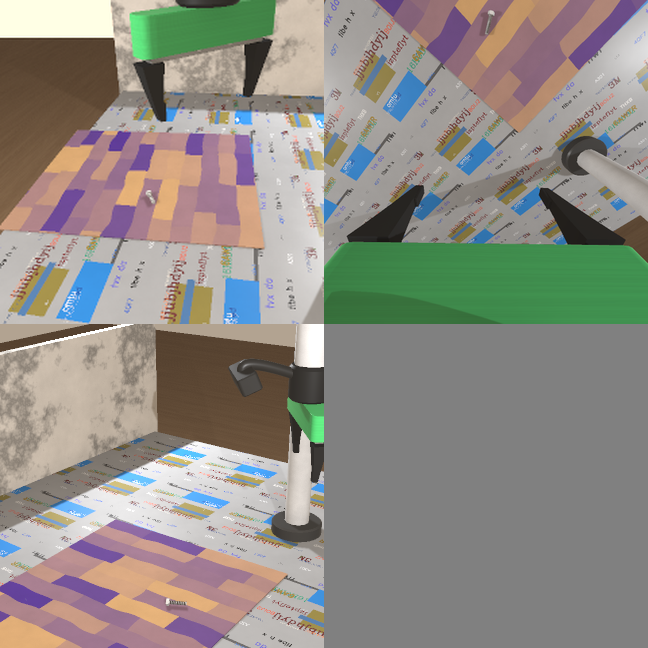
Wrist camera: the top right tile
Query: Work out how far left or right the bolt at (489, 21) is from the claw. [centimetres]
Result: Right by 2.0 centimetres.
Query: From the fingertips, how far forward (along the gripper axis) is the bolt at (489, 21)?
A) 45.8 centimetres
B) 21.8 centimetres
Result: B)
